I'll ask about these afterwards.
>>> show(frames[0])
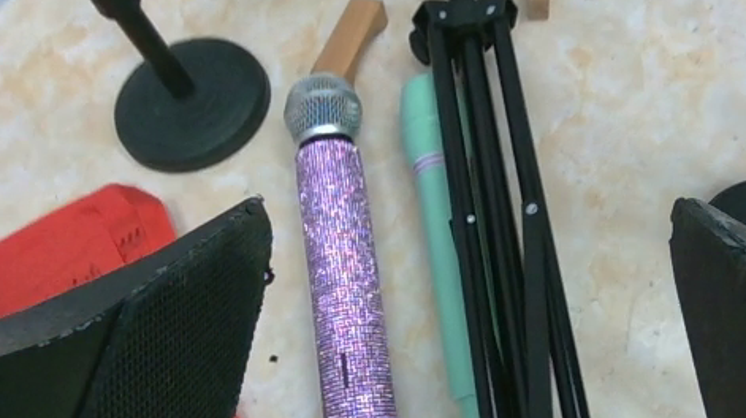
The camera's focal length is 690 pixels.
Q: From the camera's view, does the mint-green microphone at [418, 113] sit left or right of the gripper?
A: left
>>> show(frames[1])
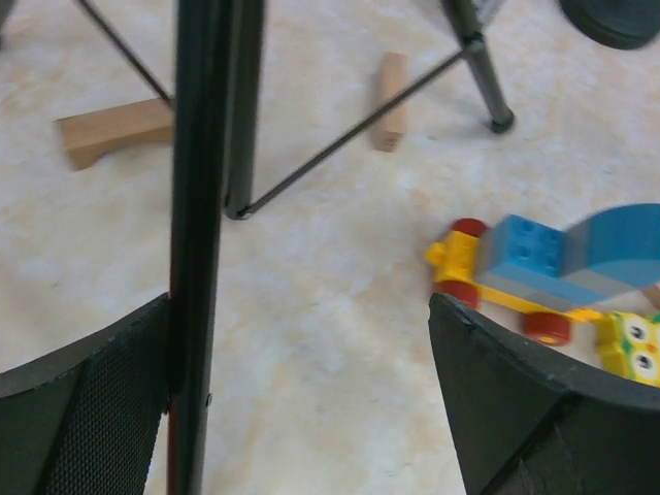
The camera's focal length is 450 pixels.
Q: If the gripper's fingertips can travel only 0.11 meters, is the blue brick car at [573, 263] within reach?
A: no
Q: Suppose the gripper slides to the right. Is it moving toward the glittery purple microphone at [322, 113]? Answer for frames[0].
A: no
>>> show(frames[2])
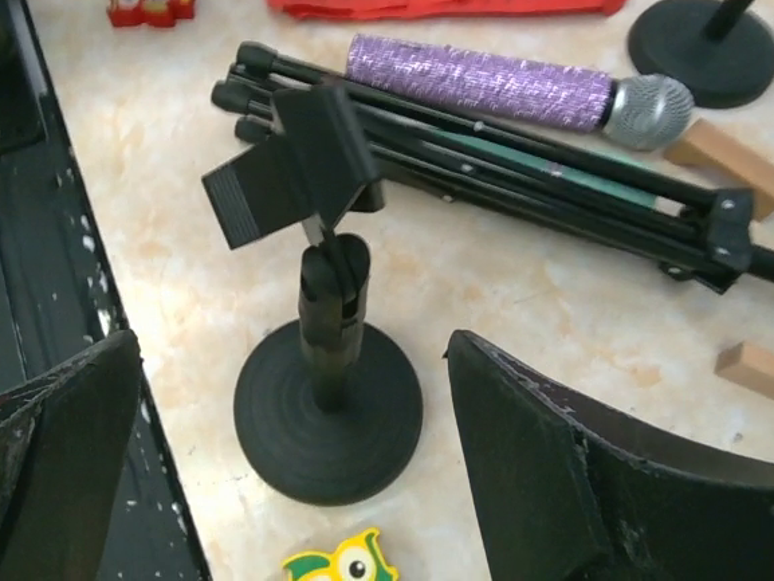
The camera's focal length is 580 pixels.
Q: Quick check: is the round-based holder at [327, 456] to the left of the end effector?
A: no
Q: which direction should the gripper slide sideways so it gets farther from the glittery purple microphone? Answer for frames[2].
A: left
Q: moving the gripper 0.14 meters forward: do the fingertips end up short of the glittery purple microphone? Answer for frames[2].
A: yes
